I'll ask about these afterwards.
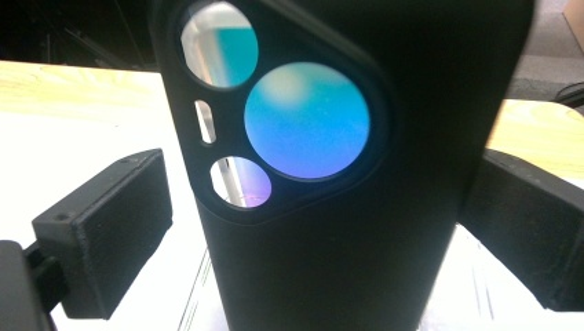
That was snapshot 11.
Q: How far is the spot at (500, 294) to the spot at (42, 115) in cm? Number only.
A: 43.5
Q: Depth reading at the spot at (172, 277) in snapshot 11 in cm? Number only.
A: 18.2
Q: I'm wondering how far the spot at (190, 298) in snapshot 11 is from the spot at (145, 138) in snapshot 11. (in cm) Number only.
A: 14.7
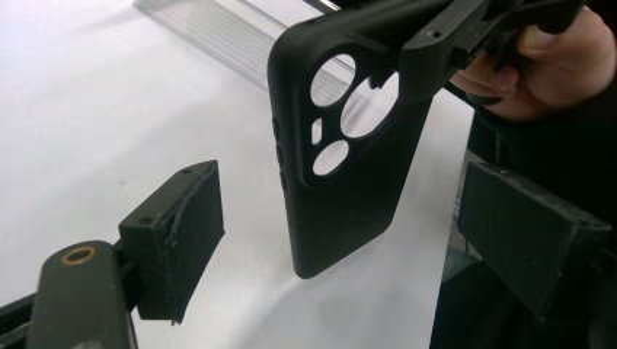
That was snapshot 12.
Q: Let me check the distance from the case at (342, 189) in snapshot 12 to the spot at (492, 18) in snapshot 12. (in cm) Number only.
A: 9.0
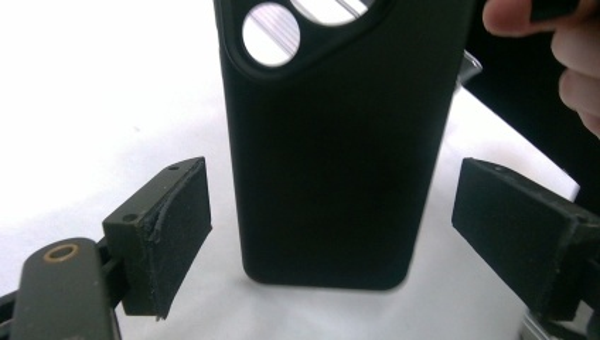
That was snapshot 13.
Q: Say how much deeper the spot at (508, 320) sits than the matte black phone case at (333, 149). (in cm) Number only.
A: 10.0
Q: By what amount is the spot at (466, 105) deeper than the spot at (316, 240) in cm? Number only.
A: 25.6
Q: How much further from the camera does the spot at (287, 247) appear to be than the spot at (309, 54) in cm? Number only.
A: 4.0
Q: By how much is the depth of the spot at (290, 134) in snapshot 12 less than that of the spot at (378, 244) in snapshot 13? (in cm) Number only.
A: 2.6
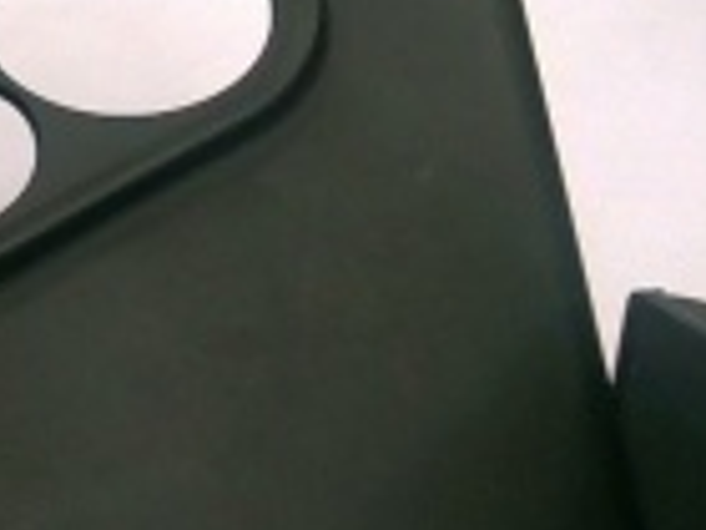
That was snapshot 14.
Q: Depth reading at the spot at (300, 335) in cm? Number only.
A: 9.6
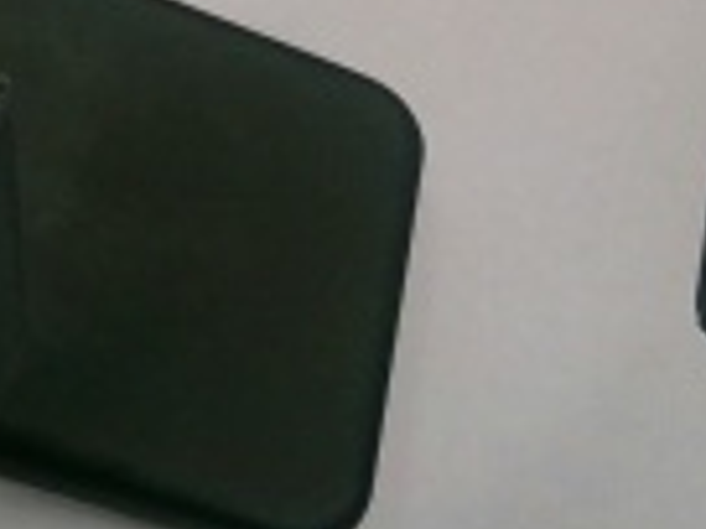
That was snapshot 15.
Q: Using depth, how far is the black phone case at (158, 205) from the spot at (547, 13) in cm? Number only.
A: 10.0
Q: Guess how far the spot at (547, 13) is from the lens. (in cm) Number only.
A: 22.2
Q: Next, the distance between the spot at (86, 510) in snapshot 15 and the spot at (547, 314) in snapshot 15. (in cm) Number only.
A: 8.5
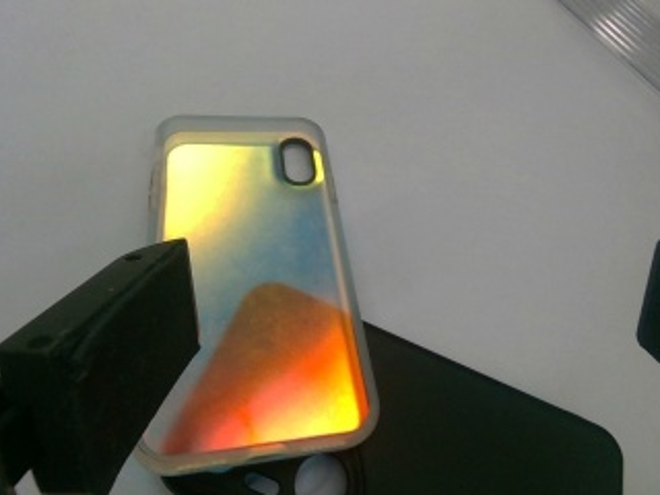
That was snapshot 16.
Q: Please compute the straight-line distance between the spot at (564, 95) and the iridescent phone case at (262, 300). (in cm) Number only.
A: 24.7
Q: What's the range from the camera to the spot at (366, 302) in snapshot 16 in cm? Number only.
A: 19.1
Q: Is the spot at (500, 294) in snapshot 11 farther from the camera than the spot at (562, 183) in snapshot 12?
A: No
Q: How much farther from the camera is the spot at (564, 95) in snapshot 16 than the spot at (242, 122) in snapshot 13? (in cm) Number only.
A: 17.9
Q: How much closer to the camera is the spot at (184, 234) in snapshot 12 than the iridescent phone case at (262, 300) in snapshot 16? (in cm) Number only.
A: 9.7
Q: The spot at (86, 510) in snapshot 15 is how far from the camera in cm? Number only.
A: 15.1
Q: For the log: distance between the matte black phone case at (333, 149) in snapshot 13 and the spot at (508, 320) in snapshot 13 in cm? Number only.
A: 19.8
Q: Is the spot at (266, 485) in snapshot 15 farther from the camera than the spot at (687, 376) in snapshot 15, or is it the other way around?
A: spot at (687, 376) in snapshot 15
